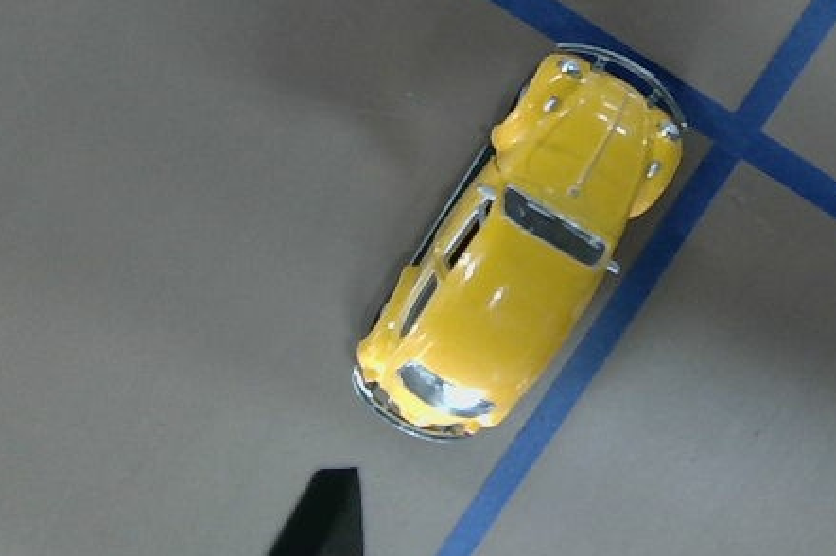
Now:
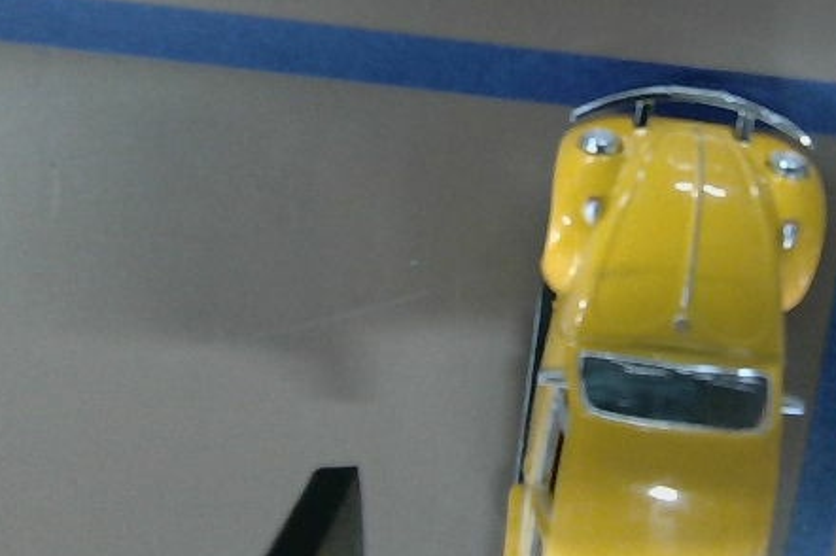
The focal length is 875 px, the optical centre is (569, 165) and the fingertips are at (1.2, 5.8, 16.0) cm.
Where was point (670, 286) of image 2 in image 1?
[576, 168]
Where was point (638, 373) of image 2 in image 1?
[536, 210]
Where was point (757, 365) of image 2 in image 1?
[603, 236]
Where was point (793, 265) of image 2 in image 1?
[646, 189]
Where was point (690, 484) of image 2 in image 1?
[541, 281]
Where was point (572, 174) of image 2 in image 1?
[545, 80]
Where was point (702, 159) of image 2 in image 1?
[623, 106]
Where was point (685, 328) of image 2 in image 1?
[574, 196]
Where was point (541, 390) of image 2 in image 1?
[471, 198]
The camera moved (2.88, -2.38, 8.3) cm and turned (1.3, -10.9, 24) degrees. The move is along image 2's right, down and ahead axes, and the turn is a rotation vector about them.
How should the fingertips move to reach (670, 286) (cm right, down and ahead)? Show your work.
In image 1: (576, 168)
Lens distortion: small
With the camera's turn undone = (576, 168) rotated by (-1.3, 10.9, -24) degrees = (745, 149)
Shift in y = 149 − 286 = -137 px
Pixels from centre = 149 − 165 = -16 px
Depth = (focal length × move down − pixels from centre × move ahead) / shift = (875 × (-2.38) − (-16) × 8.3) / (-137) = (-2082.5 − (-132.8)) / (-137) = -1949.7 / (-137) = 14.2 cm
Right of the camera = (x − centre x) × depth / focal length = (670 − 569) × 14.2 / 875 = 1.6 cm
Down from the camera = (y − centre y) × depth / focal length = (286 − 165) × 14.2 / 875 = 2.0 cm
Offset = (right, down, depth) − fingertips = (1.6, 2.0, 14.2) − (1.2, 5.8, 16.0) = (0.4, -3.8, -1.8) cm
Between the fingers? no
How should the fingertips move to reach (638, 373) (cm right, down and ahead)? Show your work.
In image 1: (536, 210)
Lens distortion: small
With the camera's turn undone = (536, 210) rotated by (-1.3, 10.9, -24) degrees = (724, 205)
Shift in y = 205 − 373 = -168 px
Pixels from centre = 205 − 165 = 40 px
Depth = (focal length × move down − pixels from centre × move ahead) / shift = (875 × (-2.38) − 40 × 8.3) / (-168) = (-2082.5 − 332) / (-168) = -2414.5 / (-168) = 14.4 cm
Right of the camera = (x − centre x) × depth / focal length = (638 − 569) × 14.4 / 875 = 1.1 cm
Down from the camera = (y − centre y) × depth / focal length = (373 − 165) × 14.4 / 875 = 3.4 cm
Offset = (right, down, depth) − fingertips = (1.1, 3.4, 14.4) − (1.2, 5.8, 16.0) = (-0.1, -2.4, -1.6) cm
Between the fingers? no
